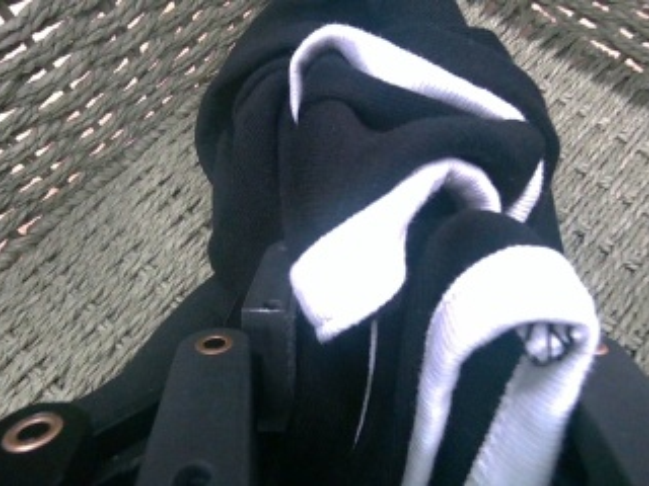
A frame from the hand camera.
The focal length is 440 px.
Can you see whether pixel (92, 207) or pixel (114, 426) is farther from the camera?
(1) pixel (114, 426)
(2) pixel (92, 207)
2
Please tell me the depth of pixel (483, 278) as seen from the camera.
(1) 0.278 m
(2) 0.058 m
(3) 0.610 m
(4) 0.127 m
2
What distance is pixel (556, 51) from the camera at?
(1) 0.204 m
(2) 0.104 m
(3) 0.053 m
1
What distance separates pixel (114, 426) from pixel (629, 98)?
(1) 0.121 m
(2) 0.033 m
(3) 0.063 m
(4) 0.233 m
4
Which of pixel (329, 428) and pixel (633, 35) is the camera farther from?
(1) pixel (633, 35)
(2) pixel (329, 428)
1
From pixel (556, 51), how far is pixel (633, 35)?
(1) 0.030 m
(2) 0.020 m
1
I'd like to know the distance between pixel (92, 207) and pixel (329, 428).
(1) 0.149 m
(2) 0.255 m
1
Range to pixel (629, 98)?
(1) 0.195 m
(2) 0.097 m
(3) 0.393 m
1
